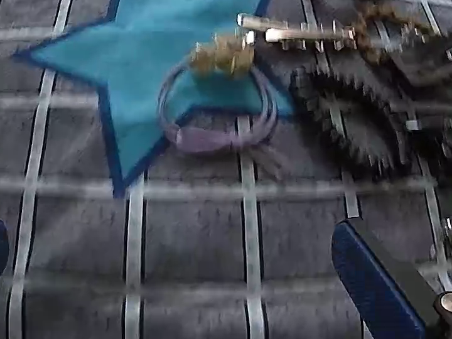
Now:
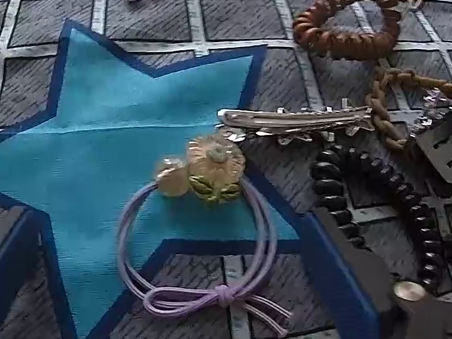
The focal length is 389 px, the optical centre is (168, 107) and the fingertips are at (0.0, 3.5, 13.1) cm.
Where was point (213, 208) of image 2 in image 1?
[230, 84]
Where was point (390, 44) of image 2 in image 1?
out of view
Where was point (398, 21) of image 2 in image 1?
out of view
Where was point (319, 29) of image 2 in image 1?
out of view
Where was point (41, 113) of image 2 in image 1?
[103, 17]
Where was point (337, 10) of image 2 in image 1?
out of view
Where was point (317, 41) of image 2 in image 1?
out of view
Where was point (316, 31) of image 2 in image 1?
out of view
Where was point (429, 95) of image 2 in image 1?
[405, 28]
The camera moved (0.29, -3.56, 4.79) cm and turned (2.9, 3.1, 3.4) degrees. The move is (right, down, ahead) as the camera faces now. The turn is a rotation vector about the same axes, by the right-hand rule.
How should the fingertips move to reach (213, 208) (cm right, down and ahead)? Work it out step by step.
Match in image 1: (230, 84)
Lens distortion: small
With the camera's turn undone = (230, 84) rotated by (-2.9, -3.1, -3.4) degrees = (208, 101)
Shift in y = 101 - 208 = -107 px
Pixels from centre = 101 - 107 = -6 px
Depth = (focal length * move down - pixels from centre * move ahead) / shift = (389 * (-3.56) - (-6) * 4.79) / (-107) = (-1384.84 - (-28.74)) / (-107) = -1356.1 / (-107) = 12.7 cm
Right of the camera = (x - centre x) * depth / focal length = (213 - 168) * 12.7 / 389 = 1.5 cm
Down from the camera = (y - centre y) * depth / focal length = (208 - 107) * 12.7 / 389 = 3.3 cm
Offset = (right, down, depth) - fingertips = (1.5, 3.3, 12.7) - (0.0, 3.5, 13.1) = (1.5, -0.2, -0.4) cm
Between the fingers? yes
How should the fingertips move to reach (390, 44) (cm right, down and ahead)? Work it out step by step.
Match in image 1: out of view, so can't triangulate
Depth ~ 15.5 cm
Right of the camera ~ 10.1 cm
Down from the camera ~ -2.9 cm
Offset = (right, down, depth) - fingertips = (10.1, -2.9, 15.5) - (0.0, 3.5, 13.1) = (10.1, -6.4, 2.4) cm
Between the fingers? no
